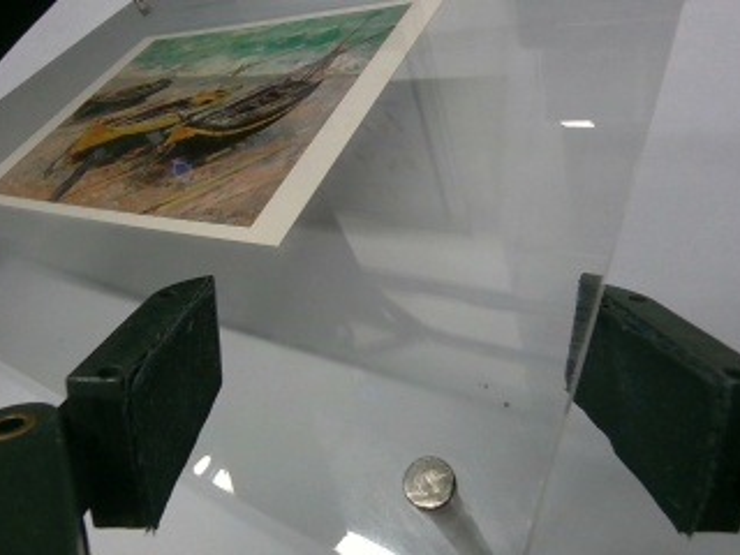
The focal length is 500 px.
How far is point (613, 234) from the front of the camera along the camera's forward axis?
0.160 m

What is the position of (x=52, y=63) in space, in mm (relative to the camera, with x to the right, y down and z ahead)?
(-283, -190, 434)

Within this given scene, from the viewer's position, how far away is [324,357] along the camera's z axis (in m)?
0.176

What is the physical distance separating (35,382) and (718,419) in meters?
0.257

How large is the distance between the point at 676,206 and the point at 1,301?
1.058 ft

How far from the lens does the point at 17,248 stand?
0.295 metres

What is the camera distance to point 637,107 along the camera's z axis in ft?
0.594

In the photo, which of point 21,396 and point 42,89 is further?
point 42,89

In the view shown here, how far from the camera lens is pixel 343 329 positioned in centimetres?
18.0

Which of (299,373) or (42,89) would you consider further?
(42,89)

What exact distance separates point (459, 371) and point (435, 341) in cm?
1.3

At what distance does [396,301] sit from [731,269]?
0.098 metres

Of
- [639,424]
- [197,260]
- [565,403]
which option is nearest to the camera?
[639,424]

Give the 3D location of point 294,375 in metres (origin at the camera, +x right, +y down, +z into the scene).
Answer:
(-0.027, 0.035, 0.176)

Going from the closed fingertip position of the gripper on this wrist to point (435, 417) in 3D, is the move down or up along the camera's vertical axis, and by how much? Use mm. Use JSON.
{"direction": "down", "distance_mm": 35}

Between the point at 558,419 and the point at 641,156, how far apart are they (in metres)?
0.094

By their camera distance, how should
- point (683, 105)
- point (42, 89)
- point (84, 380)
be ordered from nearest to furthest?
1. point (84, 380)
2. point (683, 105)
3. point (42, 89)

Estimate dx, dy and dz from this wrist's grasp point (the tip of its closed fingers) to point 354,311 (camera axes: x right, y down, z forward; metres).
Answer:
(-0.010, 0.006, 0.069)

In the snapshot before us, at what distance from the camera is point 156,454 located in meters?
0.067

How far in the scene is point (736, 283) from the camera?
13.9cm

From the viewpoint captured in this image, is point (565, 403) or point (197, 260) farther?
point (197, 260)

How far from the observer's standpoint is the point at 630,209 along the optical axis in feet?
0.532

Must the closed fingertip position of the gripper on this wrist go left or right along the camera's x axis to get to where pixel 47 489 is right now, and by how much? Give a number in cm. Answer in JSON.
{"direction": "left", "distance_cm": 3.7}

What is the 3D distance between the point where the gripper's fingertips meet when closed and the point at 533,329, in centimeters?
6.1

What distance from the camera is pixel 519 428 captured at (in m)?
0.141

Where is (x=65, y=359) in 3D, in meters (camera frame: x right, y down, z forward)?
(-0.140, 0.038, 0.226)
